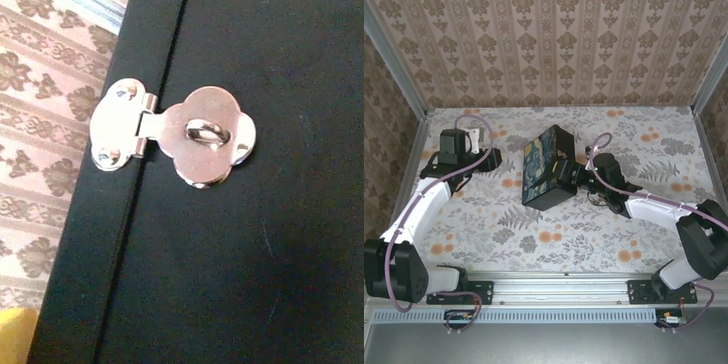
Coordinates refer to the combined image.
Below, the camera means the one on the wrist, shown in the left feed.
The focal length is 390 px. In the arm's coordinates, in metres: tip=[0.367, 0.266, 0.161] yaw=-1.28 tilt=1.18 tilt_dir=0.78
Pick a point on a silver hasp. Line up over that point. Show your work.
Silver hasp: pixel (181, 134)
Spot straight below the gripper: (224, 323)
Error right in the image ≈ 0.016 m, after correcting for the viewing angle (in raw pixels, the point is left of the landing spot)
Error up in the image ≈ 0.035 m
Image right, in the arm's axes = (cos(yaw), sin(yaw)) = (cos(-1.28), sin(-1.28)) = (0.287, -0.958)
Image up, in the arm's axes = (-sin(yaw), cos(yaw)) = (0.958, 0.287)
Move = error right × image right + error up × image up = 0.016 × (0.287, -0.958) + 0.035 × (0.958, 0.287) = (0.038, -0.005) m
Target = tip + move = (0.367, 0.266) + (0.038, -0.005) = (0.405, 0.261) m
Distance to move = √(0.038² + (-0.005)²) = 0.038 m
Lined up before moving (within 0.02 m)? 0.038 ≥ 0.02, so no
